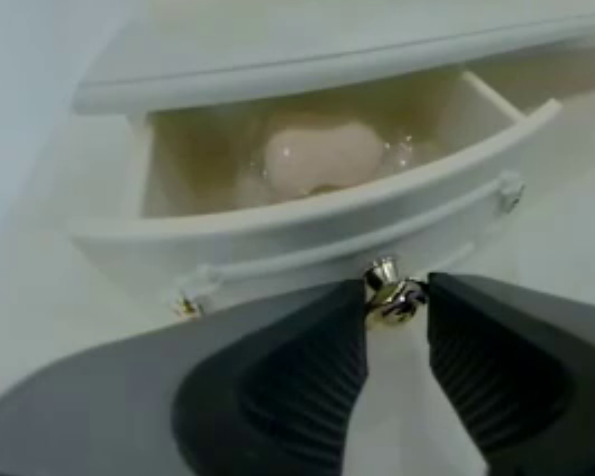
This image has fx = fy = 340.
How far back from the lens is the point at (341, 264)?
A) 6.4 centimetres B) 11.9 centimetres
B) 11.9 centimetres
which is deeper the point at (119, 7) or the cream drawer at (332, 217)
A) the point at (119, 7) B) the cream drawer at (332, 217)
A) the point at (119, 7)
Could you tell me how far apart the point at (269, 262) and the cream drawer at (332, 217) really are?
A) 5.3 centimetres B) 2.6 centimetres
B) 2.6 centimetres
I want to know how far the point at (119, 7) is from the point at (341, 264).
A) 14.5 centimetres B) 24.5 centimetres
B) 24.5 centimetres
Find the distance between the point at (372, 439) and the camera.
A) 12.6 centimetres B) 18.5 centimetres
A) 12.6 centimetres
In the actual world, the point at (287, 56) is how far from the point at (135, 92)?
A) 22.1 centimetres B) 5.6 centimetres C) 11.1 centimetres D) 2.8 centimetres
B) 5.6 centimetres
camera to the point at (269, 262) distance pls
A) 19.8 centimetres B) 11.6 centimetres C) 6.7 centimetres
B) 11.6 centimetres
